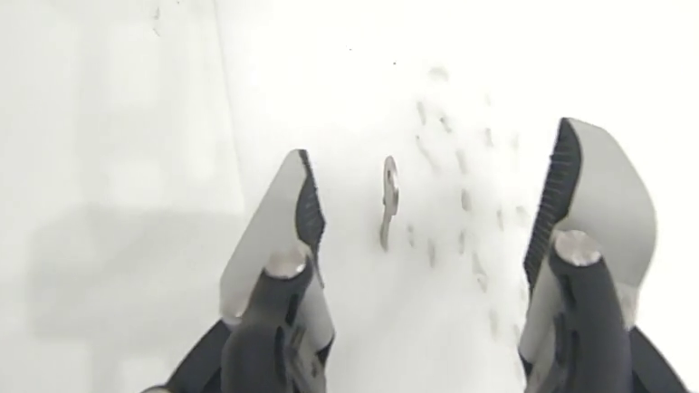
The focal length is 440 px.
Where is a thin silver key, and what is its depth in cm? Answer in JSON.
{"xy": [388, 205], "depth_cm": 15.3}
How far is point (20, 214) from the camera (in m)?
0.120
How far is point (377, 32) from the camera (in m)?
0.163
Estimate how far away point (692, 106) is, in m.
0.209
